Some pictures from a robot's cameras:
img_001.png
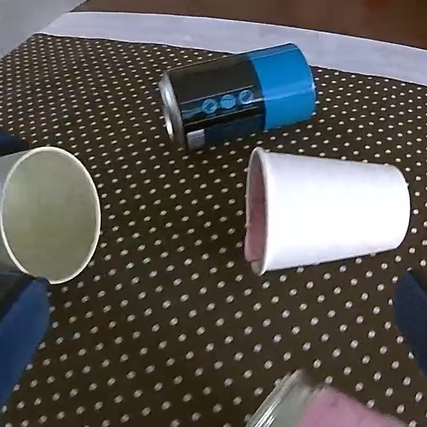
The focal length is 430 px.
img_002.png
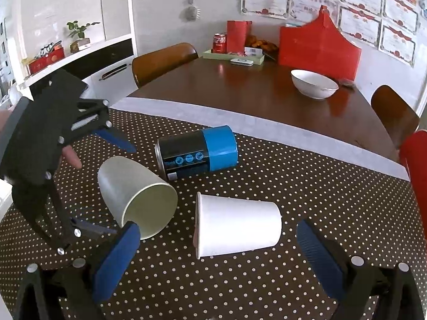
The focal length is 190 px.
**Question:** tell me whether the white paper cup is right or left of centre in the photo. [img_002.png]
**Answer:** left

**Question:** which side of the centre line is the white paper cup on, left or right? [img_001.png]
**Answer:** right

